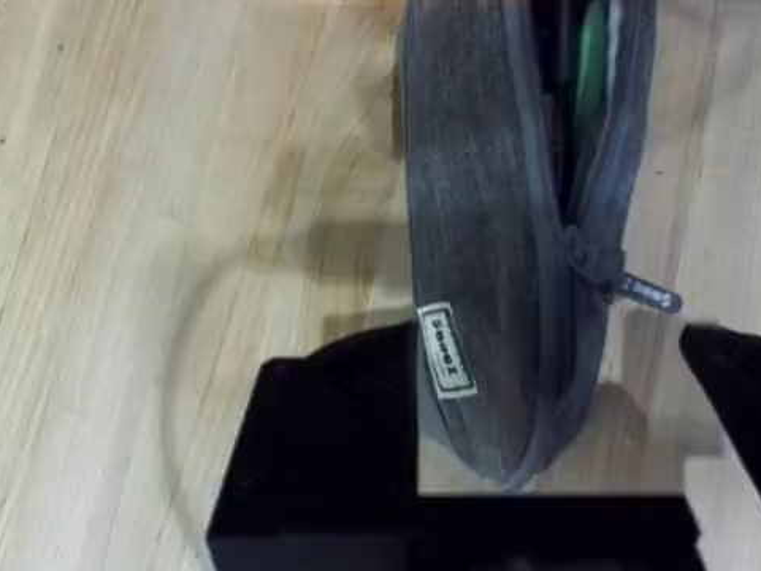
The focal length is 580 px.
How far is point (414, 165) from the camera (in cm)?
22.8
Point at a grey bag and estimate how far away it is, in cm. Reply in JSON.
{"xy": [517, 256], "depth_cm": 19.9}
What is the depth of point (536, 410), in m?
0.198
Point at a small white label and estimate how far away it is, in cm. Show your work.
Pixel: (454, 383)
Edge pixels: (429, 305), (458, 397)
Span in the image = sqrt((458 - 429)^2 + (397 - 305)^2) = 96 px
Physical span ≈ 3.6 cm
Distance = focal length * physical span / span in the image = 580 * 3.6 / 96 = 21.8 cm
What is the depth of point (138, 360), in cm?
27.1
